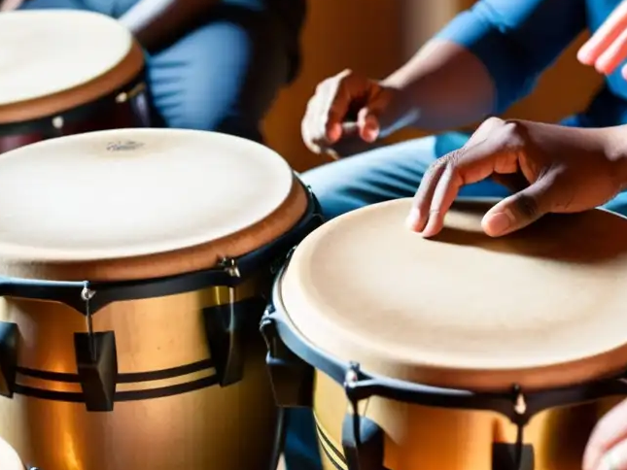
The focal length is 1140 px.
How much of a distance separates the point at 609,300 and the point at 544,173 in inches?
7.2

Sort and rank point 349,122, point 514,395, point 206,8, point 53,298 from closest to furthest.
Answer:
1. point 514,395
2. point 53,298
3. point 349,122
4. point 206,8

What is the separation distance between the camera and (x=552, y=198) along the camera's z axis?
112 centimetres

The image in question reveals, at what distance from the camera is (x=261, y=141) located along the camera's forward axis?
1.99 m

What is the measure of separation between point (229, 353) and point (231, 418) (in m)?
0.10

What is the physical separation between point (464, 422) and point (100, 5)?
145cm

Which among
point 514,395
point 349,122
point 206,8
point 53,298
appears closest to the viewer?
point 514,395

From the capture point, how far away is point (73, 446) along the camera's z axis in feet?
3.91

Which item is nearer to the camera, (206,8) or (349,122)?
(349,122)

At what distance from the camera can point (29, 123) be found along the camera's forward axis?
1.47 metres

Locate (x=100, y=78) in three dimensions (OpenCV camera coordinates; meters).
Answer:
(-0.29, -0.21, 1.54)

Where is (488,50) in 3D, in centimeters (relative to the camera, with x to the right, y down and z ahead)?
(25, -27, 163)

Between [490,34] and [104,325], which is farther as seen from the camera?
[490,34]

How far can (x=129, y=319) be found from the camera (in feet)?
3.68

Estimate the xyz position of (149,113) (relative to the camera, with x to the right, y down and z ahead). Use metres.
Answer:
(-0.24, -0.18, 1.70)

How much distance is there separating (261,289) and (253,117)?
0.76 m

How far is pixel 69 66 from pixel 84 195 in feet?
1.25

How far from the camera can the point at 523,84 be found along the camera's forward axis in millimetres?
1683

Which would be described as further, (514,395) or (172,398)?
(172,398)

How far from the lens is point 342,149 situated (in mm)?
1475

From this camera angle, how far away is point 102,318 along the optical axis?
1113 millimetres

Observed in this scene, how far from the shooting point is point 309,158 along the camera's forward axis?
2.52m

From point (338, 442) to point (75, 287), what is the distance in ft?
0.94
